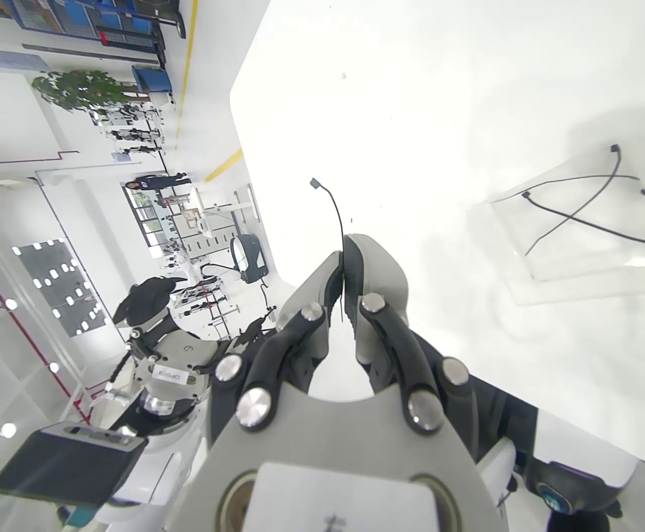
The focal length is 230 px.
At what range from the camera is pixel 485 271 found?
0.240 meters

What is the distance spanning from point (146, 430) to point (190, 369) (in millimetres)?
75

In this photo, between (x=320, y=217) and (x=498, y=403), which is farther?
(x=498, y=403)

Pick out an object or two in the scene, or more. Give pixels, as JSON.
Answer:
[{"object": "spare ties", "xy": [569, 217]}, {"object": "black zip tie", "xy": [336, 207]}, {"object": "clear tray", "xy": [554, 281]}]

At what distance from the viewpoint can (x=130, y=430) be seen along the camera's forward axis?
0.770ft

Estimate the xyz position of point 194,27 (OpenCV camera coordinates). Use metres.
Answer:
(-1.678, -2.508, 2.552)

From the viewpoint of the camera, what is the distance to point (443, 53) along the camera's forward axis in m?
0.209

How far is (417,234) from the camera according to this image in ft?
0.961

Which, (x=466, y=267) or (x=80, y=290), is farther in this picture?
(x=80, y=290)

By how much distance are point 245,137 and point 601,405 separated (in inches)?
32.68

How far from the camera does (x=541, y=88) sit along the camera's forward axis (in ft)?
0.549

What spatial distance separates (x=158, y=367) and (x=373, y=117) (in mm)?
382

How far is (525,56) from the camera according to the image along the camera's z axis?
0.553 feet

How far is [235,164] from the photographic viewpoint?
9.567ft

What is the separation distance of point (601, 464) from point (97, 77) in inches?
246.95

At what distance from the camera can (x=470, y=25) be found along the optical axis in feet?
0.615

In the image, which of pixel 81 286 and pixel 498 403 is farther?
pixel 81 286

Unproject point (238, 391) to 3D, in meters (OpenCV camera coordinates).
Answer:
(-0.031, 0.043, 0.067)
